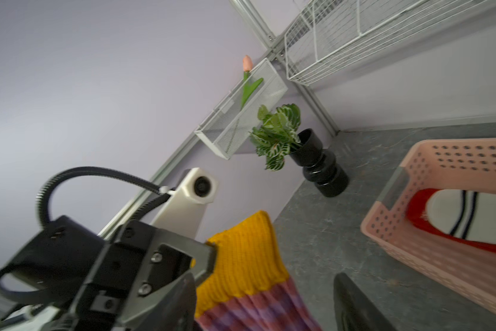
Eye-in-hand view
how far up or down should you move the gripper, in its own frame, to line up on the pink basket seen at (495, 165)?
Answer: down: 1.7 in
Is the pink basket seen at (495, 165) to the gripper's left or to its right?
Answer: right
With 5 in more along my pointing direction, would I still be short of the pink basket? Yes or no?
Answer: yes
